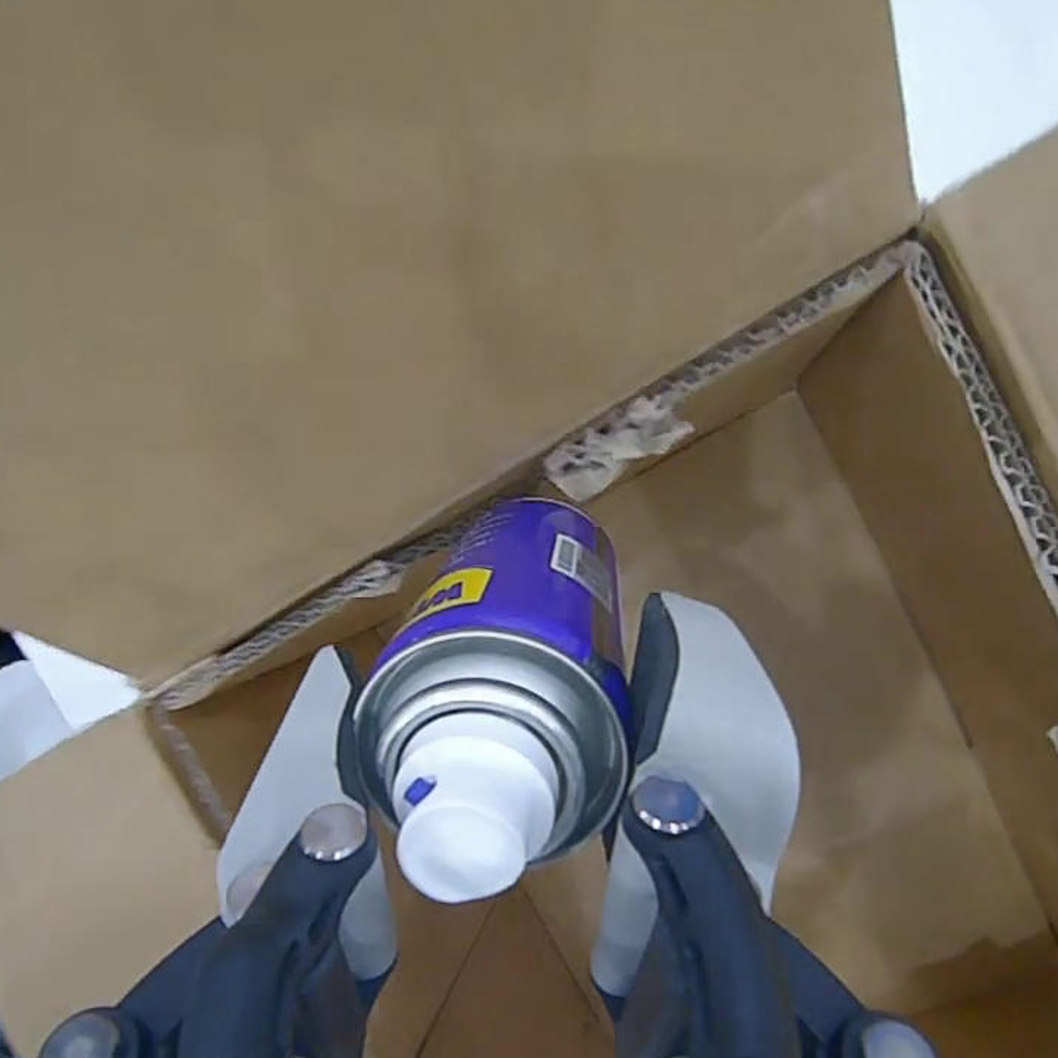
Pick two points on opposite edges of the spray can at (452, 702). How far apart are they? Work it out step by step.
Real size ≈ 4.2 cm
Edge pixels: (353, 711), (626, 687)
Size in pixels = √((626 − 353)² + (711 − 687)²) = 274 px
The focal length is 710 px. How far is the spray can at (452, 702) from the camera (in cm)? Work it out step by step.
Depth = focal length × real size / size in pixels = 710 × 4.2 / 274 = 10.9 cm
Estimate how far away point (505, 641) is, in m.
0.107
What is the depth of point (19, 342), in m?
0.120
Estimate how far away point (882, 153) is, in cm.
13.4
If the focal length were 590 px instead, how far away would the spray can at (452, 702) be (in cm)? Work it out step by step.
Depth = focal length × real size / size in pixels = 590 × 4.2 / 274 = 9.0 cm
